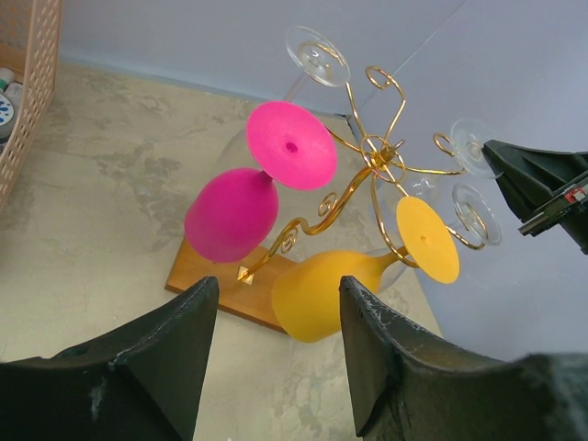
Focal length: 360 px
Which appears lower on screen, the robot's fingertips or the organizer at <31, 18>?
The robot's fingertips.
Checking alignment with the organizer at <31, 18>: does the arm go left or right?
Left.
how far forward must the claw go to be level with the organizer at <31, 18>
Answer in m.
0.295 m.
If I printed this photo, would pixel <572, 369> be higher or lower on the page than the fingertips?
Lower.
